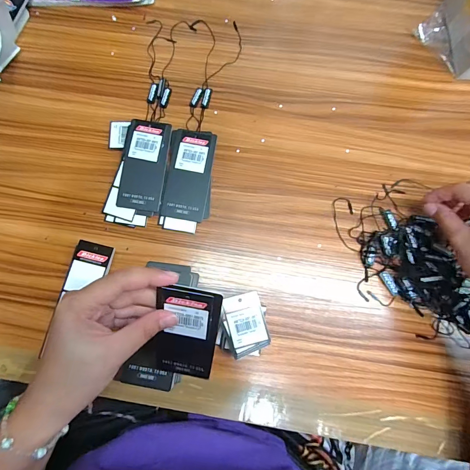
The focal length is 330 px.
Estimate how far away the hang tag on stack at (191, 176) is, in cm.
38.4
